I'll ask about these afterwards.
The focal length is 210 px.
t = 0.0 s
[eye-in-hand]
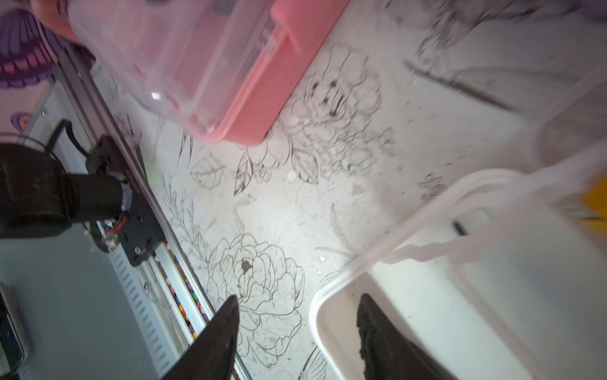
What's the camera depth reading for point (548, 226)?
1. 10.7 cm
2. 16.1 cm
2
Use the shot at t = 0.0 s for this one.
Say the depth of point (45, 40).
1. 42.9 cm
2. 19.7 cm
1
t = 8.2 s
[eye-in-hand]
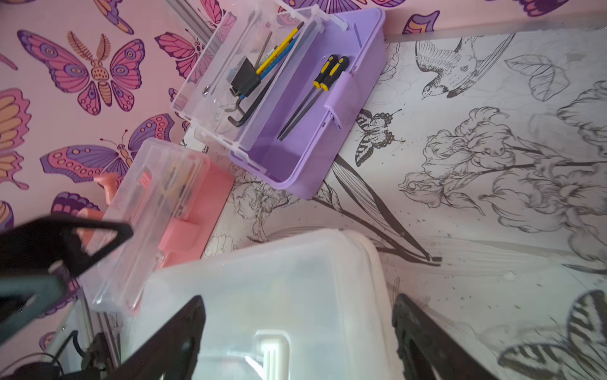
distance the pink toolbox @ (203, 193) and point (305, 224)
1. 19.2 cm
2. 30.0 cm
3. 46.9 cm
1
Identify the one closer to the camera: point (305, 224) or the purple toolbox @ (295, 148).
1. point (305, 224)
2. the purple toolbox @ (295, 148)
1
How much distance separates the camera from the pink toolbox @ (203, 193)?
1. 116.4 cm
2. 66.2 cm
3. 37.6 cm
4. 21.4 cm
3
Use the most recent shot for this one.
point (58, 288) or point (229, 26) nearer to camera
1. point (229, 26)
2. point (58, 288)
2
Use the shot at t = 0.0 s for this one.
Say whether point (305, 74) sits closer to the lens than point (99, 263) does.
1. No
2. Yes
2
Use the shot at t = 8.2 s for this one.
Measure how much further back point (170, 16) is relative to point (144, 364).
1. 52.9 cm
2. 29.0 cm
1
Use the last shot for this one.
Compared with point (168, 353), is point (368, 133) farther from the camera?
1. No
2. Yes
2
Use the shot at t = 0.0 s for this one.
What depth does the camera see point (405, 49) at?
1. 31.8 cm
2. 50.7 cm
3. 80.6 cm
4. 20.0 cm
4
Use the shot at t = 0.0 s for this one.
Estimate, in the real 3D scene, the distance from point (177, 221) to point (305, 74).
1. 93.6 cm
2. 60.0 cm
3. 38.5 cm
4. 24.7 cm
4
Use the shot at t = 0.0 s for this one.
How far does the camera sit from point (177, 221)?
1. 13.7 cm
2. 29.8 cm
2
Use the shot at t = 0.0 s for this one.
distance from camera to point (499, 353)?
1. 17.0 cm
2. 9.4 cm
1
